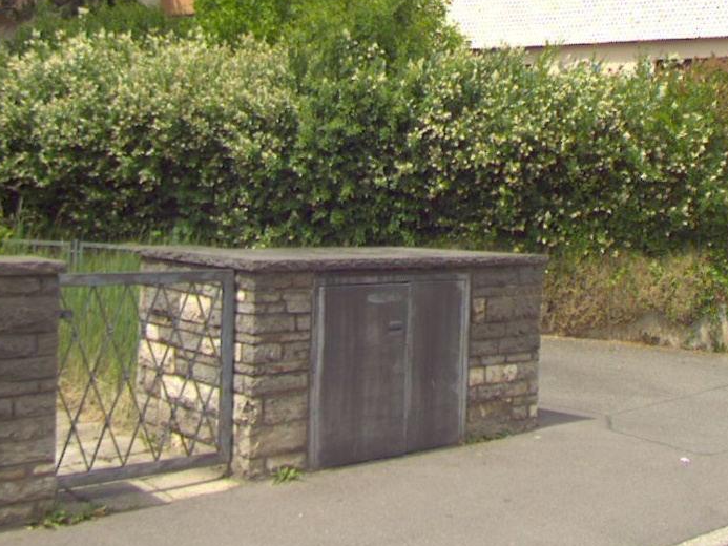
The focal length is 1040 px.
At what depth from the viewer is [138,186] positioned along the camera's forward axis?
12.4 meters

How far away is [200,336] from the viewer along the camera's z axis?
569cm

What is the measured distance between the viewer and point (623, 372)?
8770 millimetres

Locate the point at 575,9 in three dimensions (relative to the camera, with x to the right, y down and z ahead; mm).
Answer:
(3688, -4457, 18197)

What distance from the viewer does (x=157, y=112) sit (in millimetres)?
11652

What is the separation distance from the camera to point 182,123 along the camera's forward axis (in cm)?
1167

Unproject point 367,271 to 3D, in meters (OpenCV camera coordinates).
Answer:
(0.01, -0.01, 5.95)

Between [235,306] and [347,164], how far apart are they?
5874 mm

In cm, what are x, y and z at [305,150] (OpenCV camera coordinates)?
(-64, -128, 1115)

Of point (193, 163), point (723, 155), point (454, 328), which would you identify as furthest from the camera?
point (193, 163)

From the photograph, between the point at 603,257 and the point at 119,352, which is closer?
the point at 119,352

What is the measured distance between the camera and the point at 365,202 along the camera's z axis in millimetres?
11325

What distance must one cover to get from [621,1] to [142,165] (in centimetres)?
969

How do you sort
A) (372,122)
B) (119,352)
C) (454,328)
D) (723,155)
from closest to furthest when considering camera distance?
1. (454,328)
2. (119,352)
3. (723,155)
4. (372,122)

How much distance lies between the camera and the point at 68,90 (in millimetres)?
12036

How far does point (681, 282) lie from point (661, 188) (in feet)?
3.01

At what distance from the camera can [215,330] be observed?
580cm

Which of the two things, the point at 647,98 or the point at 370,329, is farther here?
the point at 647,98

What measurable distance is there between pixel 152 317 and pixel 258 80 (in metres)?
6.71

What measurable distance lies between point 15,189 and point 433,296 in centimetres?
803

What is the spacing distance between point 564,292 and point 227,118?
4109 mm

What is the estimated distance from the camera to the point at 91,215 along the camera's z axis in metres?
12.5

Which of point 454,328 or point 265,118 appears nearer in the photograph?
point 454,328
